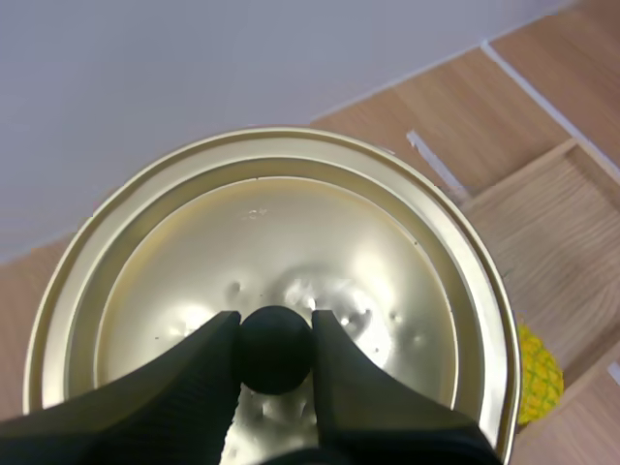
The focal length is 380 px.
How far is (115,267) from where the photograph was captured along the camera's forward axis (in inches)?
5.66

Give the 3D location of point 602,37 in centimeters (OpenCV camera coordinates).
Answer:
(36.0, -24.6, 47.3)

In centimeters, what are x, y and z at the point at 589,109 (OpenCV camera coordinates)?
(30.6, -13.7, 41.9)

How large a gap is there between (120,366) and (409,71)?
38.1 centimetres

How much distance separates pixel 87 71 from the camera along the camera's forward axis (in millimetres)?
247

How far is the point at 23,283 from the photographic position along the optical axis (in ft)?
0.913

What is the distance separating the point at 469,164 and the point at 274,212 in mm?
281

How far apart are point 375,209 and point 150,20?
0.211 m

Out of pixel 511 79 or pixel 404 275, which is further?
pixel 511 79

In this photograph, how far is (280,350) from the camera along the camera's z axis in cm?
11.7

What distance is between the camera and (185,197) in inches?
5.88

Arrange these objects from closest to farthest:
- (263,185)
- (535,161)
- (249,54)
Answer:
1. (263,185)
2. (249,54)
3. (535,161)

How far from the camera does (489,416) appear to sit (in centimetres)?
12.6

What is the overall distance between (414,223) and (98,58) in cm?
23.6

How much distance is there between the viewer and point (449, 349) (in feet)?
0.453

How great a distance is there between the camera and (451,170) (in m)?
0.363

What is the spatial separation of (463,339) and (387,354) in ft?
0.093

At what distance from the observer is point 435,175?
1.172 feet

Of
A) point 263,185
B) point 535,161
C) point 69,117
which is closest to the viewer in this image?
point 263,185

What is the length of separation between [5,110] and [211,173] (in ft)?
0.598

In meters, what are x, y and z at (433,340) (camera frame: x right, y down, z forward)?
(0.043, 0.041, 0.140)

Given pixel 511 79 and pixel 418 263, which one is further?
pixel 511 79
